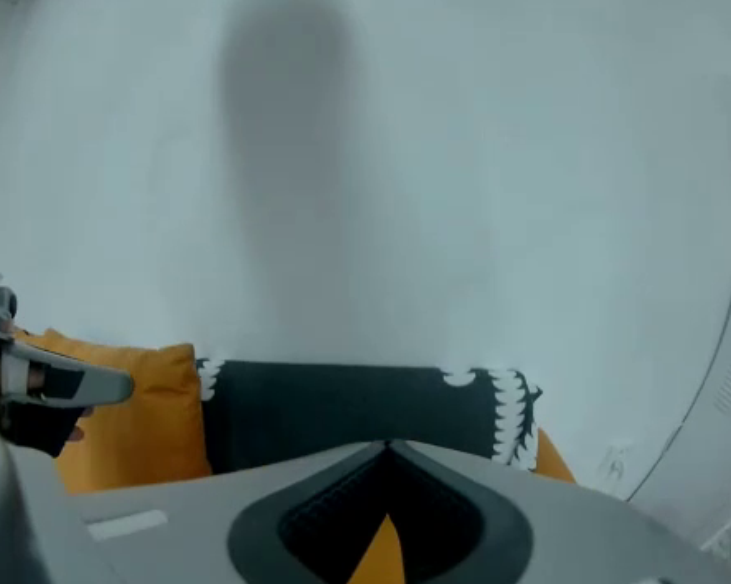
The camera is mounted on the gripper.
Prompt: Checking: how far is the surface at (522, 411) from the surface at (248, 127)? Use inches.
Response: It's about 20.5 in.

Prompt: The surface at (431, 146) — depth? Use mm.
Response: Estimated at 268 mm.

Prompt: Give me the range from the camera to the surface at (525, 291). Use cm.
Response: I'd estimate 28.7 cm.

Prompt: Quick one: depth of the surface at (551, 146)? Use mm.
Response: 238 mm or so.

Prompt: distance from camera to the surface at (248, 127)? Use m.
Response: I'd estimate 0.296 m.

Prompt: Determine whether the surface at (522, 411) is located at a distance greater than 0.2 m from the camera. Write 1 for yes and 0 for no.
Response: 1

